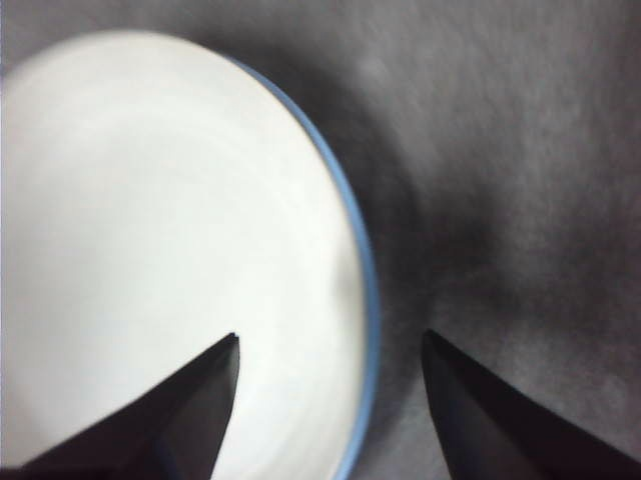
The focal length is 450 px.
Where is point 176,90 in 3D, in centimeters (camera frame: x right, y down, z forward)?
(-5.9, -5.7, 17.5)

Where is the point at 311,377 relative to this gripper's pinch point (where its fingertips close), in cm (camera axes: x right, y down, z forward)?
(-0.7, 1.7, 2.8)

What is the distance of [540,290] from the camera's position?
5.28 inches

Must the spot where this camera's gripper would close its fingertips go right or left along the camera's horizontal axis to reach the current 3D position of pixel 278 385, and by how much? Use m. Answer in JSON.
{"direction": "left", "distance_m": 0.018}

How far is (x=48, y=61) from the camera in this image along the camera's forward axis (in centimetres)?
18.8

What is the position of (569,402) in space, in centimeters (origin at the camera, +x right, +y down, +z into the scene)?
(6.8, 4.7, 12.9)

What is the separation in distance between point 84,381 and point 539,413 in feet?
0.631

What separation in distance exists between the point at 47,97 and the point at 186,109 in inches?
2.80

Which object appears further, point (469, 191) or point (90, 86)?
point (90, 86)

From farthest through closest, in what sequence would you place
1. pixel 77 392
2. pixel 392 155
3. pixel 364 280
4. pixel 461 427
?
pixel 77 392 > pixel 392 155 > pixel 364 280 > pixel 461 427

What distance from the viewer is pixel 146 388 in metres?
0.188

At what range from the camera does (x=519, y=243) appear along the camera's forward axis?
137 millimetres

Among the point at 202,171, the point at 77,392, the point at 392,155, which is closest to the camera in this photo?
the point at 392,155

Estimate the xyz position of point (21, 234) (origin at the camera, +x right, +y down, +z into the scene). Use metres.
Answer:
(-0.149, -0.002, 0.220)

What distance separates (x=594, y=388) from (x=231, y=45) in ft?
0.595

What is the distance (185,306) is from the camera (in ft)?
0.598

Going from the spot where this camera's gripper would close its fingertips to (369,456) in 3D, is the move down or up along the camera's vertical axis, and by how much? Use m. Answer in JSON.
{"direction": "down", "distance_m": 0.044}

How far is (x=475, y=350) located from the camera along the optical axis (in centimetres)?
14.1

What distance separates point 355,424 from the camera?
12.9cm

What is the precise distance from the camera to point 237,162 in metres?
0.173

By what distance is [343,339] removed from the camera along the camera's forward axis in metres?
0.141

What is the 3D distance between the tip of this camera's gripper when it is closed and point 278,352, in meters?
0.043

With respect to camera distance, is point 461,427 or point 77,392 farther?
point 77,392

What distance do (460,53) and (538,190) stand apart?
5.2 cm

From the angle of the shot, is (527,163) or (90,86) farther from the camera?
(90,86)

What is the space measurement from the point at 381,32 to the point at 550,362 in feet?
0.404

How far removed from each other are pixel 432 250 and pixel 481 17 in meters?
0.078
